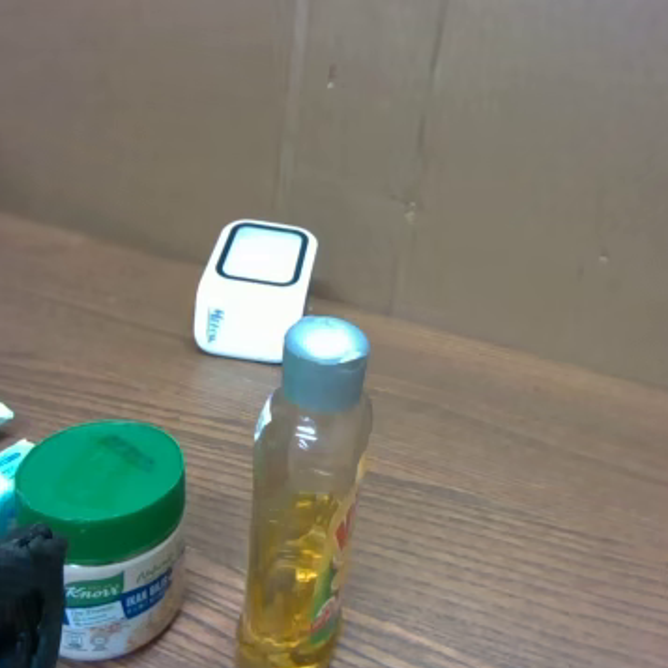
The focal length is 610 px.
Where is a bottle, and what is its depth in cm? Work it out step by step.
Position in the image: (317, 414)
Edge pixels: (254, 489), (354, 505)
Span in the image = √((354 - 254)² + (505 - 489)²) = 101 px
True span ≈ 3.9 cm
Depth = focal length × true span / span in the image = 610 × 3.9 / 101 = 23.6 cm
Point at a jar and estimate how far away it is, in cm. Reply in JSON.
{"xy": [100, 478], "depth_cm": 24.7}
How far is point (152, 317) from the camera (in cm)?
56.6
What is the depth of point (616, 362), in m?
0.609
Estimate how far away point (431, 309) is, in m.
0.648
